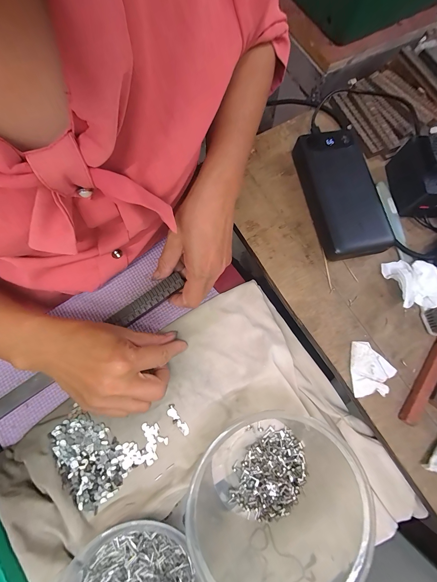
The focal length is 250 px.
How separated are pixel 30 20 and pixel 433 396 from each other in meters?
0.398

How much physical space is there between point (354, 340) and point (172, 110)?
0.877ft

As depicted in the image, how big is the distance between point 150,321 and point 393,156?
0.359m

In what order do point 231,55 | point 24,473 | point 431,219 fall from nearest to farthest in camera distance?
point 231,55 < point 24,473 < point 431,219

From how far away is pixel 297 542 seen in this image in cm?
25.1

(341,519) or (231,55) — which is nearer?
(231,55)

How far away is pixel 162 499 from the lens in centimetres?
24.6

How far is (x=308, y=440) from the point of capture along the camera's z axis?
10.58 inches

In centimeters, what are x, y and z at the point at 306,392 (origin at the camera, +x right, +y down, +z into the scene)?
(9.8, 11.2, 28.0)

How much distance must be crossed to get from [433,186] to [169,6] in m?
0.283

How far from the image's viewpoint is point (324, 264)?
28.8 centimetres

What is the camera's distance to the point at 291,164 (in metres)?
0.320

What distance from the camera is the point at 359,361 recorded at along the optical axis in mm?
258

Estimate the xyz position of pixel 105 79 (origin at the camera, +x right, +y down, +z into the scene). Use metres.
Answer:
(-0.059, -0.110, 0.131)

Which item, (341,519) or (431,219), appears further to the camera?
(431,219)

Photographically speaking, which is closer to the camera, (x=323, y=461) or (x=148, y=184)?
(x=148, y=184)

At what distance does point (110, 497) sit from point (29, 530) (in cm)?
6.5

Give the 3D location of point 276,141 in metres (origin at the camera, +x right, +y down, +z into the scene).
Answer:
(0.076, -0.195, 0.327)

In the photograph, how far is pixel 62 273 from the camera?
26.5 cm

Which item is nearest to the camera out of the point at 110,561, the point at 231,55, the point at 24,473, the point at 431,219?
the point at 231,55

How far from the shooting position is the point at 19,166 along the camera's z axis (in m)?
0.150

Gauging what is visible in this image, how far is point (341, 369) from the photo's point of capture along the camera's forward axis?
260 mm

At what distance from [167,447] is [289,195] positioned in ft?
1.032
